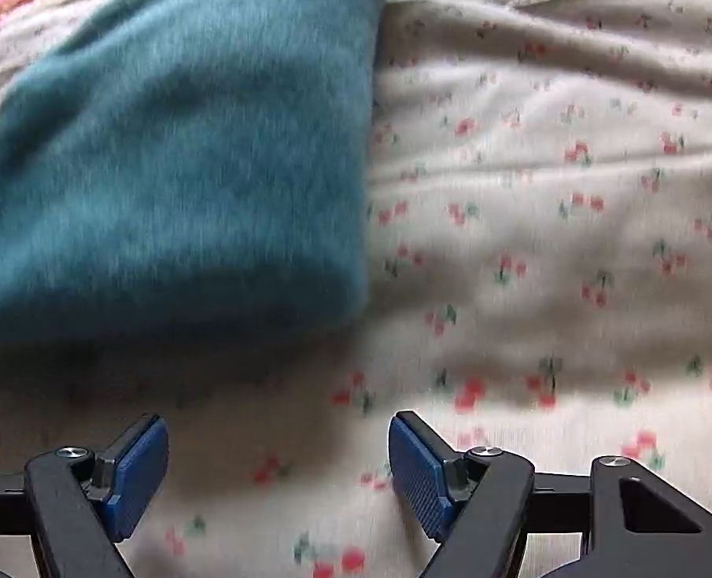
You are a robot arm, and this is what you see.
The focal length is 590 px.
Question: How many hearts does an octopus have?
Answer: An octopus has three hearts.

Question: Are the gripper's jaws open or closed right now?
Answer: Open

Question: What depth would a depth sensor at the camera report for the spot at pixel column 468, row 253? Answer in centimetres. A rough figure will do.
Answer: 21

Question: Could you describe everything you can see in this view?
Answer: A soft, fuzzy teal cloth, apparently folded, lies at the upper left on pale fabric printed with small red cherries and green leaves. Two black gripper fingers with blue pads reach in from the bottom, with nothing between them but the patterned fabric. The fabric has some gentle wrinkles and shadows.

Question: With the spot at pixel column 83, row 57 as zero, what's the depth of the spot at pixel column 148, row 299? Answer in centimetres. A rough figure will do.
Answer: -9

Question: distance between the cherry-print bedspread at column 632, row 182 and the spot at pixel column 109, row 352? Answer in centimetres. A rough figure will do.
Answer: 22

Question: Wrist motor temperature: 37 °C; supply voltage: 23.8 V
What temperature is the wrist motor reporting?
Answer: 37 °C

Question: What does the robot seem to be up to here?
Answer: It seems to be getting ready to grasp or move the folded teal cloth lying on the bed-like surface.

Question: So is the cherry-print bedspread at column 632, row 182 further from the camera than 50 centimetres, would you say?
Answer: nope

